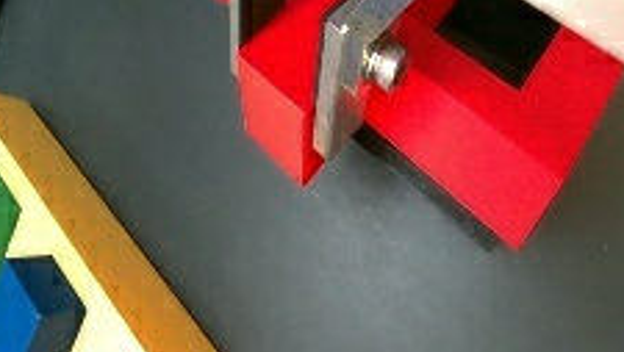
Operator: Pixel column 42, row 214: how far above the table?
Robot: around 5.4cm
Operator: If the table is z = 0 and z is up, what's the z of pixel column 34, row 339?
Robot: around 7.9cm
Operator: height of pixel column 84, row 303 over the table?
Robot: around 5.4cm
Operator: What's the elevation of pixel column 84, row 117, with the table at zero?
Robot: around 0.0cm
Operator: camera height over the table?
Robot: around 22.6cm
